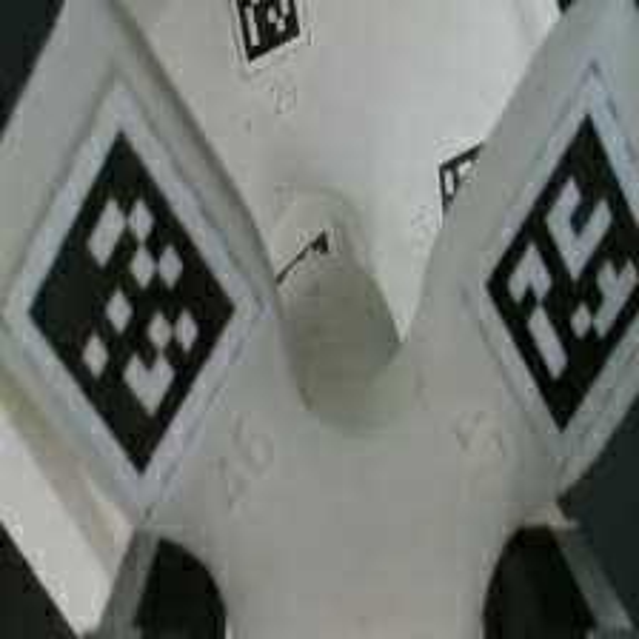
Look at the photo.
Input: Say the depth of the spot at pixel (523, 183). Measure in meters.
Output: 0.062
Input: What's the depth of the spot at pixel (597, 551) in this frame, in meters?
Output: 0.222
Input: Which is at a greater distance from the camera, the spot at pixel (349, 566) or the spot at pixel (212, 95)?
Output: spot at pixel (212, 95)
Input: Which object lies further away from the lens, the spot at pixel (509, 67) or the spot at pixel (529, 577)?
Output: spot at pixel (509, 67)
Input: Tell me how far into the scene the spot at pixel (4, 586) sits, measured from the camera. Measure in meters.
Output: 0.199
